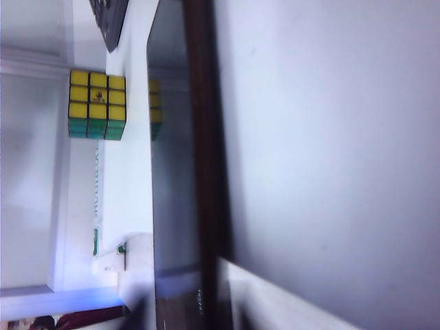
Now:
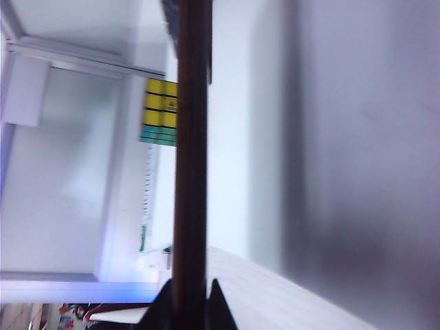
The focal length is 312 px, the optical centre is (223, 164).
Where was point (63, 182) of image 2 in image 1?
[6, 192]
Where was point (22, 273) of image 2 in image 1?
out of view
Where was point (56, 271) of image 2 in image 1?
[5, 285]
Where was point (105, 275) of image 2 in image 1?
[60, 284]
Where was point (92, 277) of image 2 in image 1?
[46, 288]
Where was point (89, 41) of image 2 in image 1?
[24, 42]
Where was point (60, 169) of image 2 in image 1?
[1, 178]
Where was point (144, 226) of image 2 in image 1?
[95, 229]
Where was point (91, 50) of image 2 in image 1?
[27, 52]
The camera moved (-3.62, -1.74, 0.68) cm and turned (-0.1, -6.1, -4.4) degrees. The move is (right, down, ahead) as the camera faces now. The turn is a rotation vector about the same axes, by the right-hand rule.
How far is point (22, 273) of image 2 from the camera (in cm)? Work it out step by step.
Match in image 1: out of view, so can't triangulate
Estimated depth ~ 73.8 cm
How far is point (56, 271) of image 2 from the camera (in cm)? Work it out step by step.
Match in image 1: (5, 285)
Lens distortion: small
Corrected for the turn = (5, 285) rotated by (0.1, 6.1, 4.4) degrees = (43, 262)
Parallax in x = 43 - 56 = -13 px
Pixels from centre = 43 - 223 = -180 px
Depth = (focal length * move right - pixels from centre * move ahead) / parallax = (312 * (-3.62) - (-180) * 0.68) / (-13) = (-1129.44 - (-122.4)) / (-13) = -1007.04 / (-13) = 77.5 cm
